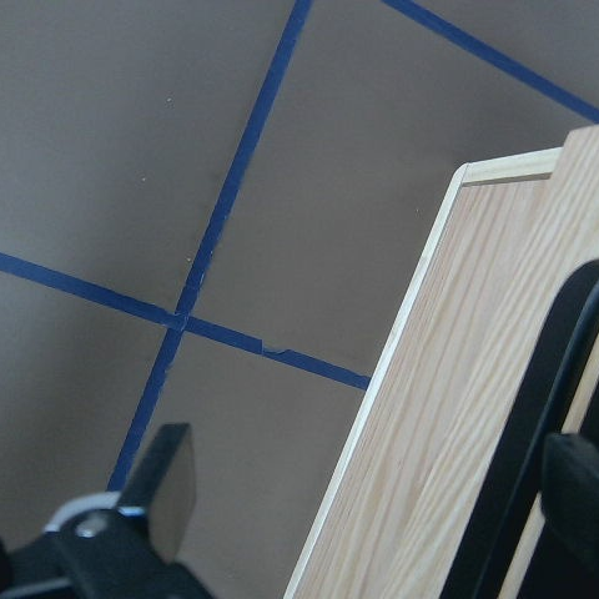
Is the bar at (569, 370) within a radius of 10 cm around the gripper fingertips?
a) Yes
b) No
a
